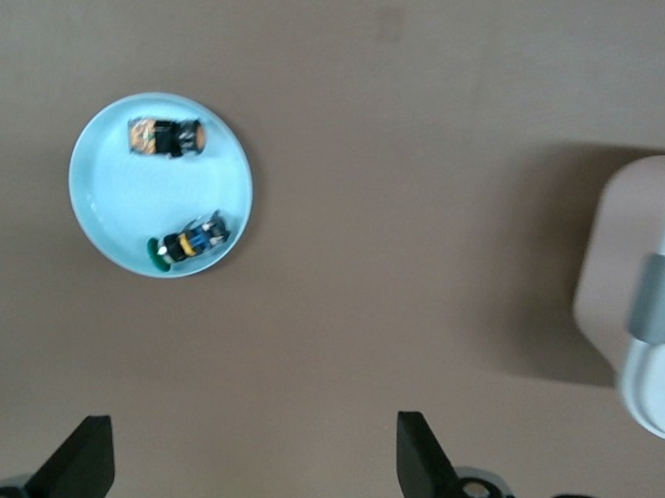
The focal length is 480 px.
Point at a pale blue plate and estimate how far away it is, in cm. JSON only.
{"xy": [131, 198], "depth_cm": 50.1}
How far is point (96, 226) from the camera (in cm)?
50.2
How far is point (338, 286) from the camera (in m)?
0.513
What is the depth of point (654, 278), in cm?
33.8
